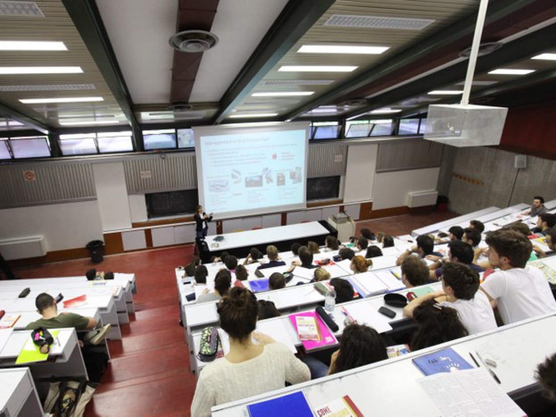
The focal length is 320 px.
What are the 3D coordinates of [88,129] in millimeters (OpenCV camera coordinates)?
(-4579, -1902, 7713)

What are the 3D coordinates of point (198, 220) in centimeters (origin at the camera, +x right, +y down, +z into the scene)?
(-197, 30, 787)

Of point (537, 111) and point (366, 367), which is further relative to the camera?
point (537, 111)

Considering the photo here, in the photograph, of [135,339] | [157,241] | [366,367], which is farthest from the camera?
[157,241]

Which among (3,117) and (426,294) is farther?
(3,117)

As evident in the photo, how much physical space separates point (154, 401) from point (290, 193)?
20.9 ft

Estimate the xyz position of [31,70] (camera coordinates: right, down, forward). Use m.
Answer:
(-2.76, -1.55, 3.59)

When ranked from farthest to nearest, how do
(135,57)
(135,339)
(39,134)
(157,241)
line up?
1. (157,241)
2. (39,134)
3. (135,339)
4. (135,57)

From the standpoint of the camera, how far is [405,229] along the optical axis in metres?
10.1

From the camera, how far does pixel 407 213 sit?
37.2 ft

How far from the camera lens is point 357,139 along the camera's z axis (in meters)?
9.93

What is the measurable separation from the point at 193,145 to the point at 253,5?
20.8 ft

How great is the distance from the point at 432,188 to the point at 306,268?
840 cm

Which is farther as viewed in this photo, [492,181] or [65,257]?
[492,181]

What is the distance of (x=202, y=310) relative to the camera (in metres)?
3.35

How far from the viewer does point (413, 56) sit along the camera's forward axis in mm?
4216

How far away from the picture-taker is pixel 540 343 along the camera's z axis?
2088 mm

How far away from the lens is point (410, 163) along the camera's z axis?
1084cm

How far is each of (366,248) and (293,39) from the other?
4215mm

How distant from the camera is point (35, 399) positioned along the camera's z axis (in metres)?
2.82

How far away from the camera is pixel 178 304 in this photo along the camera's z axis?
6281mm

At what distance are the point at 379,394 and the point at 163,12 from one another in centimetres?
335

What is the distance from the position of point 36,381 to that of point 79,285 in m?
1.96
